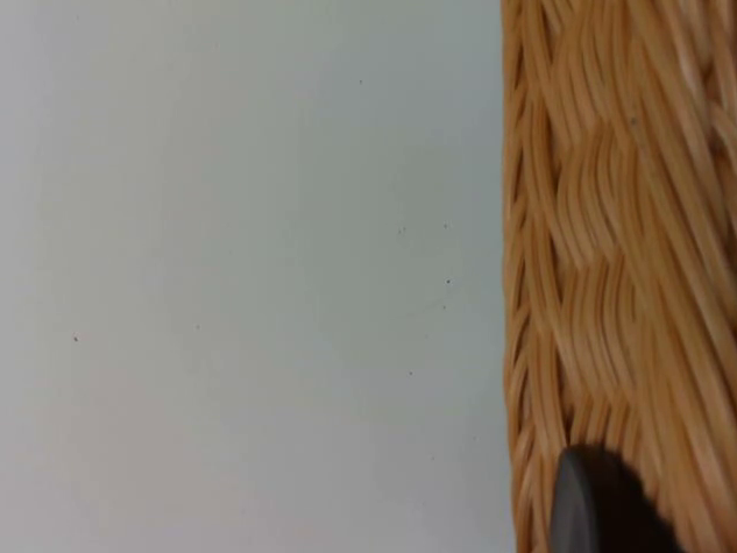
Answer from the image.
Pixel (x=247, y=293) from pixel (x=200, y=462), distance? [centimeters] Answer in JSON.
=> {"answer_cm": 5.8}
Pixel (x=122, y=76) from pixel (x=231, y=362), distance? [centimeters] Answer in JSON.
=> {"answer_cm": 10.1}
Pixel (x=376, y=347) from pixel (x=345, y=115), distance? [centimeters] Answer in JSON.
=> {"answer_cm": 8.5}
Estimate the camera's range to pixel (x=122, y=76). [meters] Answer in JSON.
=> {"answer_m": 0.240}
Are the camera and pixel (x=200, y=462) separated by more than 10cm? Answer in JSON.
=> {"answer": true}
